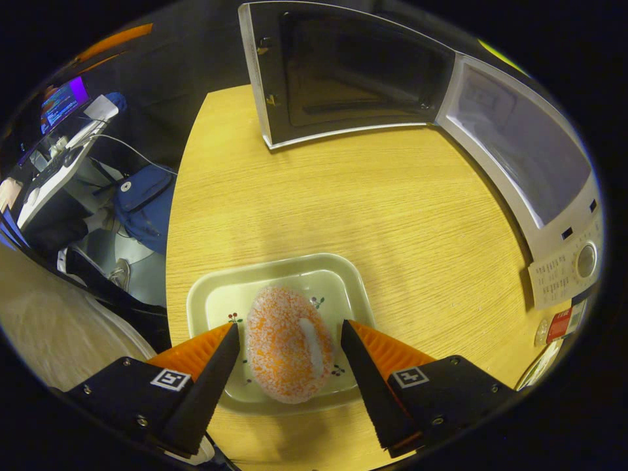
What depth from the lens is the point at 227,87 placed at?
74.0cm

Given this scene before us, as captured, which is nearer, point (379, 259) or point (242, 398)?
point (242, 398)

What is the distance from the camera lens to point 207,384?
0.066 m

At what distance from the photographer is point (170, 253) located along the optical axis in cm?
17.8

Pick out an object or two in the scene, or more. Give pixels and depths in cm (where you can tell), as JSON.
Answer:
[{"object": "orange-speckled round pastry", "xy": [288, 343]}, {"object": "open door", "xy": [340, 72]}, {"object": "blue bag", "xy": [148, 203], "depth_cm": 58.0}, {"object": "pale square plate", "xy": [268, 280], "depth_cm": 17.2}]

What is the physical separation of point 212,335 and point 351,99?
32.9 centimetres

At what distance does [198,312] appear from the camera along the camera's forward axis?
0.472 feet

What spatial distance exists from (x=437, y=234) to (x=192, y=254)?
25.9 cm

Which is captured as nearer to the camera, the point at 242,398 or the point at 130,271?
the point at 242,398

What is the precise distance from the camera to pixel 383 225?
8.16 inches

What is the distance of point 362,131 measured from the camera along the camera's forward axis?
292 mm

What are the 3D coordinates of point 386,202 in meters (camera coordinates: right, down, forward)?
(0.081, -0.042, 0.223)

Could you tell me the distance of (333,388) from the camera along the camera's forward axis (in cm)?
12.6

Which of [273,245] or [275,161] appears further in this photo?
[275,161]

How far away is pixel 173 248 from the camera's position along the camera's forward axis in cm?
18.1

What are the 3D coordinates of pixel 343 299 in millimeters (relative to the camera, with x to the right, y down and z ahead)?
(26, 62, 169)

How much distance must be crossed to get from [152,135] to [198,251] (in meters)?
1.021

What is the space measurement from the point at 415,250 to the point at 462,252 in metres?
0.068
